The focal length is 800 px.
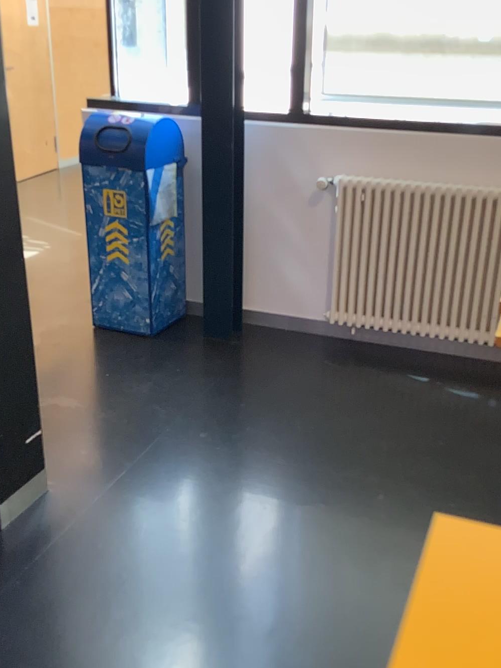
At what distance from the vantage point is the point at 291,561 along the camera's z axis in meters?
2.45

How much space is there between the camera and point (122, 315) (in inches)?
160

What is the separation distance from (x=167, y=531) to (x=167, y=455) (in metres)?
0.48

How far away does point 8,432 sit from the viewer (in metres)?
2.50

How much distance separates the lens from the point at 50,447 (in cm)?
306

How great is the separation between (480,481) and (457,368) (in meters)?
0.98

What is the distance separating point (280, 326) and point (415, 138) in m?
1.19

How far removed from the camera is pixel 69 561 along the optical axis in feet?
7.97

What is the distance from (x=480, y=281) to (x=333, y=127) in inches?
40.0

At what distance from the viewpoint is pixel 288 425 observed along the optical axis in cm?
326

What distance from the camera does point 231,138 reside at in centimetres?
370

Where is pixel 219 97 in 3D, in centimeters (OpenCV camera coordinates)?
(-14, -108, 363)

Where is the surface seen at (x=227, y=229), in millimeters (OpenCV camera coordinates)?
(-110, -506, 3852)

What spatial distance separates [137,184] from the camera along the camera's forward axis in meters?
3.91

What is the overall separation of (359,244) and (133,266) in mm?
1130

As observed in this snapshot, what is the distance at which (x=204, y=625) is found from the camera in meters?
2.18

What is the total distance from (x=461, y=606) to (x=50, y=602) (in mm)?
1607

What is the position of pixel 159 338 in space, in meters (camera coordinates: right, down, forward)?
(-0.46, 0.02, 4.08)
